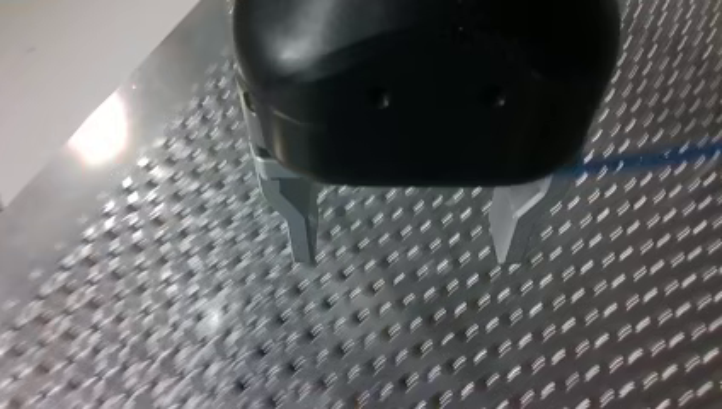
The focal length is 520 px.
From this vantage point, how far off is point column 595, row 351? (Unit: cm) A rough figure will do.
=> roughly 30 centimetres
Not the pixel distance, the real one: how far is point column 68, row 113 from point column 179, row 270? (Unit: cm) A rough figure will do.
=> roughly 16 centimetres
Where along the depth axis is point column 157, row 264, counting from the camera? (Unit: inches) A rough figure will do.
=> roughly 12 inches
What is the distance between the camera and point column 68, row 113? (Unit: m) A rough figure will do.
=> roughly 0.37 metres
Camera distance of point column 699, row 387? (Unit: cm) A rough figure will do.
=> roughly 29 centimetres
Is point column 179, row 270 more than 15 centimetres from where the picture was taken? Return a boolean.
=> true
